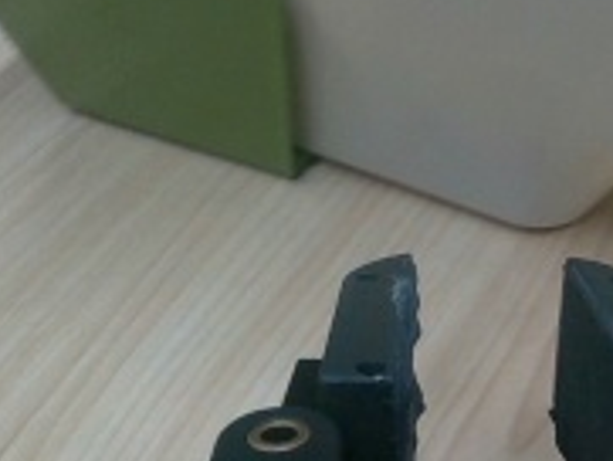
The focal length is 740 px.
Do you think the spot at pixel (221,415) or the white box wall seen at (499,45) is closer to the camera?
The white box wall seen at (499,45).

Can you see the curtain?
No.

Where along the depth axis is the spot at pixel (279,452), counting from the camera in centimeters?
Around 7.0 cm.

